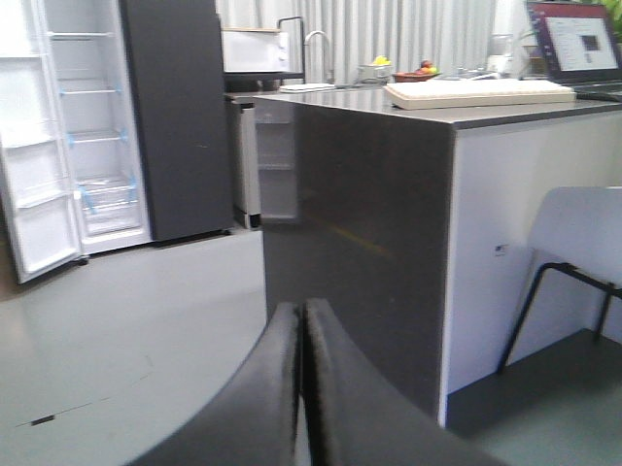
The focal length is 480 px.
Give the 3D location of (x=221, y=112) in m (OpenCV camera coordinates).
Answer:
(-0.449, -0.578, 2.765)

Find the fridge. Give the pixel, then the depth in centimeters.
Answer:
[175, 116], 264.2 centimeters

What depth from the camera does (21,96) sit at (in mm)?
2174

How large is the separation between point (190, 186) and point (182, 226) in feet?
0.794

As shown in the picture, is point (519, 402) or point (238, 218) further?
point (238, 218)

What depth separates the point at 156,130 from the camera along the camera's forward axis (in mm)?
2608

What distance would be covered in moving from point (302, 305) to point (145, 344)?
1.909 meters

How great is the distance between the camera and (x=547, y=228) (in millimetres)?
1406

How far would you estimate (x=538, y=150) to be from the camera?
136.0cm

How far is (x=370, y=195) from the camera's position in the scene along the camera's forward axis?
41.74 inches

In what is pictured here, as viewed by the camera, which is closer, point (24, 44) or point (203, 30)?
point (24, 44)

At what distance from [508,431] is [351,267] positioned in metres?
0.741

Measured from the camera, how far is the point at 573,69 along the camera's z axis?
124.9 cm

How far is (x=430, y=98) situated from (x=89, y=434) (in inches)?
52.13

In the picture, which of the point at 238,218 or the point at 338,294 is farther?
the point at 238,218

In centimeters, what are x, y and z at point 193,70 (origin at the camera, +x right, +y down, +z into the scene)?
(-57.3, -77.6, 262.9)

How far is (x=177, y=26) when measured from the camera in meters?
2.531

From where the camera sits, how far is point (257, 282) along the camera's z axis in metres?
2.320
